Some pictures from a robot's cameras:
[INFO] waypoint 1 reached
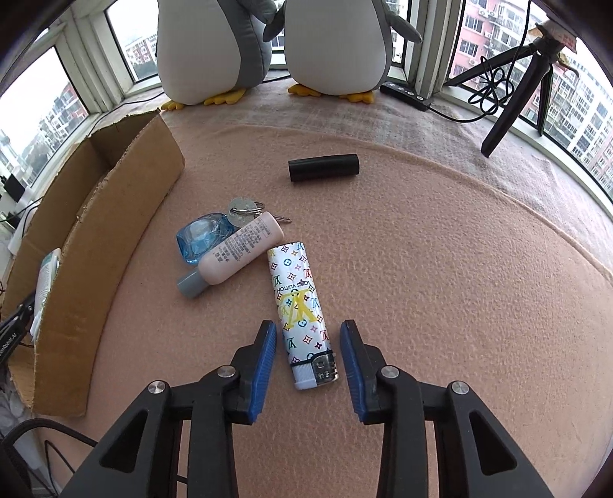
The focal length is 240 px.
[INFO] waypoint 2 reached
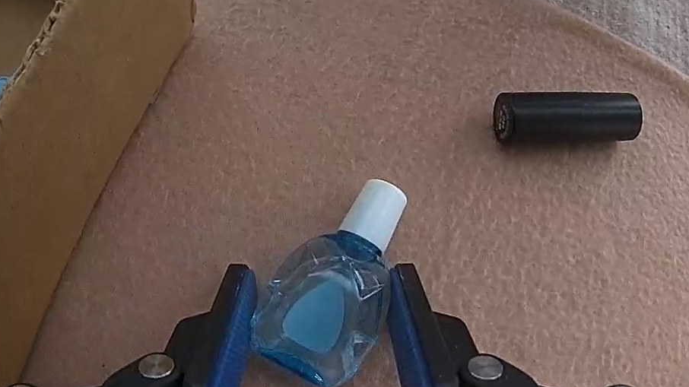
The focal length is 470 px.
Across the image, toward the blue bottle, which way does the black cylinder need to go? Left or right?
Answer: left
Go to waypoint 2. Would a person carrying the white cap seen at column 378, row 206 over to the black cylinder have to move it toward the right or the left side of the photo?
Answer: right
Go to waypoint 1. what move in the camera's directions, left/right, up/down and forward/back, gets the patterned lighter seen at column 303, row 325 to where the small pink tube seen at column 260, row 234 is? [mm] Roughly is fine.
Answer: 25 left / 48 up / 18 forward
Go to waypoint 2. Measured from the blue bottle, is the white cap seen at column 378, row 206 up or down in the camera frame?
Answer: up
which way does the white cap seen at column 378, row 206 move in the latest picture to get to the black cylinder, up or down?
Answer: up
